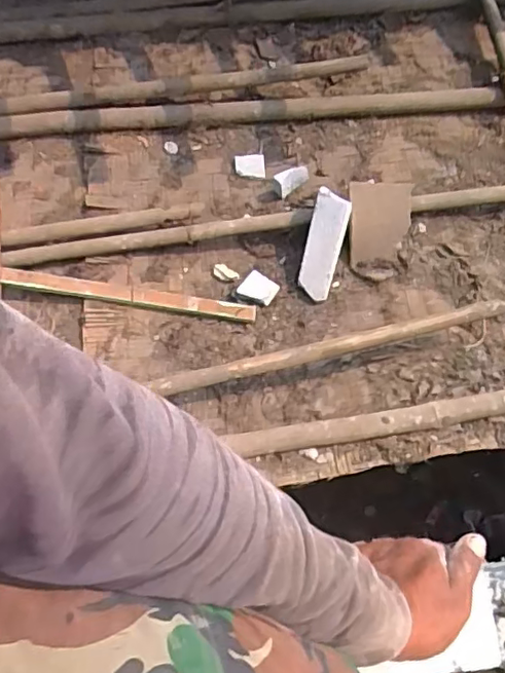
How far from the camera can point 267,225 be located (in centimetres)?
146.1

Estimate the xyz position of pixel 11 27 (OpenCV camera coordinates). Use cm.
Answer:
(-70.1, -90.8, 176.8)

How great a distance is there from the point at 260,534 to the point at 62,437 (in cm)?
13.8

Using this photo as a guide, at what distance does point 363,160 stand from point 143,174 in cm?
58.4

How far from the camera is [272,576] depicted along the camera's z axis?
370mm

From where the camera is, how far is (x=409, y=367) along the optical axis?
1.32 meters

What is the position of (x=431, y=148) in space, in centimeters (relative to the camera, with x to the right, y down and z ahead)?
(49.0, -51.6, 157.2)

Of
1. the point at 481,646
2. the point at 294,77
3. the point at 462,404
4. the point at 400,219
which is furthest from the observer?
the point at 294,77

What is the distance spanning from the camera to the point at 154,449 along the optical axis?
31.9 cm

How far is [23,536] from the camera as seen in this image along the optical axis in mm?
290

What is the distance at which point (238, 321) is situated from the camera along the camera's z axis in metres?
1.41

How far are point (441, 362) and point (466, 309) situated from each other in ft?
0.53

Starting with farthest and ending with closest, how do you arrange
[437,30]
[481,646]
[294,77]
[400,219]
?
1. [437,30]
2. [294,77]
3. [400,219]
4. [481,646]

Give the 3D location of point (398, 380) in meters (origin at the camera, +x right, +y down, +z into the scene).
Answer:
(0.326, 0.098, 1.310)

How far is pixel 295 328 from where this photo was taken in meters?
1.42

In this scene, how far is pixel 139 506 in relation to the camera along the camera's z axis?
1.046ft

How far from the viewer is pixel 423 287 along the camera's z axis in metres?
1.41

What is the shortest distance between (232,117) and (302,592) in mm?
1431

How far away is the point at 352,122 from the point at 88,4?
863 millimetres

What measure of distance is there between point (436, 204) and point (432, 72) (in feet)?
1.55

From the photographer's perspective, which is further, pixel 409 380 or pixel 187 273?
pixel 187 273

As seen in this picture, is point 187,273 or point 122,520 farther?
point 187,273

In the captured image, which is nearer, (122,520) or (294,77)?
(122,520)
